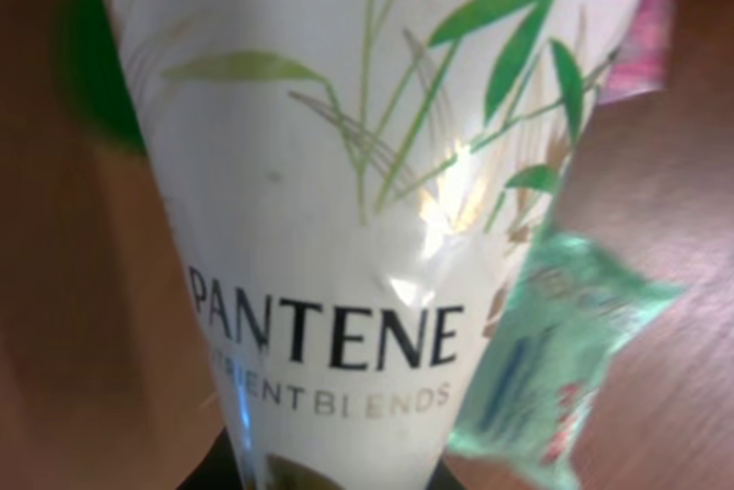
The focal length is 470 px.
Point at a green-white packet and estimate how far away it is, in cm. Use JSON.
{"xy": [583, 303], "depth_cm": 24.1}
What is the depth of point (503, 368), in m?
0.24
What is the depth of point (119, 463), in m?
0.26
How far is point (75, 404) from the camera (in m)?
0.25
